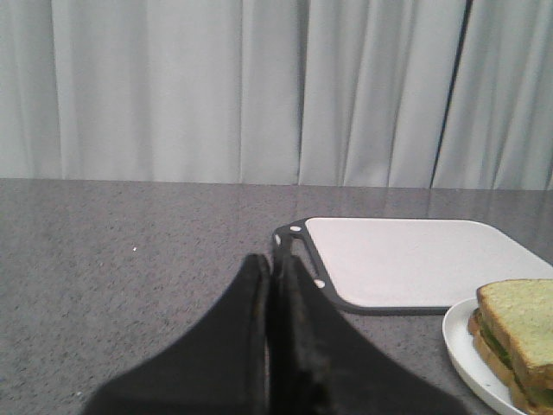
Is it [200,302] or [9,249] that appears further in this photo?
[9,249]

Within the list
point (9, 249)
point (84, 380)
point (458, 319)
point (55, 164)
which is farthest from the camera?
point (55, 164)

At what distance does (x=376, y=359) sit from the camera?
7.1 centimetres

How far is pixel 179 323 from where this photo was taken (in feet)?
1.318

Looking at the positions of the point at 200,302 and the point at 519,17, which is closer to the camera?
the point at 200,302

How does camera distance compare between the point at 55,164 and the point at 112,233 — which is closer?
the point at 112,233

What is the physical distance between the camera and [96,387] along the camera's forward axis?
0.322 metres

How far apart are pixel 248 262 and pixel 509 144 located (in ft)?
2.952

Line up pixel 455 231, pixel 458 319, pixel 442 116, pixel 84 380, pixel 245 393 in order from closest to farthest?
pixel 245 393 < pixel 84 380 < pixel 458 319 < pixel 455 231 < pixel 442 116

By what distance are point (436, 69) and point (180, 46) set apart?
46.8 cm

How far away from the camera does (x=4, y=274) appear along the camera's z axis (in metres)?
0.460

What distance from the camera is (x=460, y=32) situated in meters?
0.784

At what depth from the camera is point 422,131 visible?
2.738 feet

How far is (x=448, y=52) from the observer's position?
78.8 cm

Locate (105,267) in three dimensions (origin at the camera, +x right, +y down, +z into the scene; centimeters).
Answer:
(-19.7, 9.1, 48.9)

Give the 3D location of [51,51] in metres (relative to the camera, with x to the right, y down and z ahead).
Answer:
(-0.366, -0.221, 0.692)

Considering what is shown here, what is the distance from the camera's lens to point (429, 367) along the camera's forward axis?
1.202 ft

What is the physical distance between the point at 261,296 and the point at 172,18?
0.699 meters

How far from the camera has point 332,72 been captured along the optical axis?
2.515 ft

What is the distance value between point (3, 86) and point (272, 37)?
17.75 inches

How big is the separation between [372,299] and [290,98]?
1.426 feet

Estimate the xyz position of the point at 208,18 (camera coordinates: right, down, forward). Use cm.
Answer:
(-11.4, -28.3, 71.2)

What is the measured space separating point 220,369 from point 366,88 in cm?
77.6
